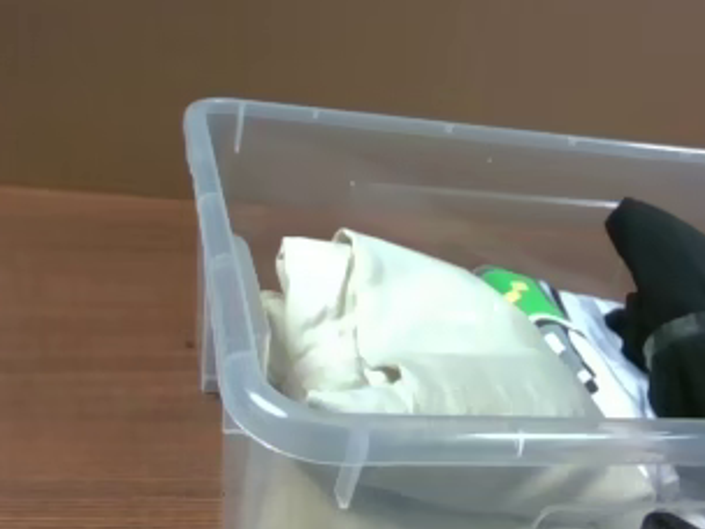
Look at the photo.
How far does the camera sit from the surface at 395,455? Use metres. 0.19
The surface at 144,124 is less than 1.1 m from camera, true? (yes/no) Yes.
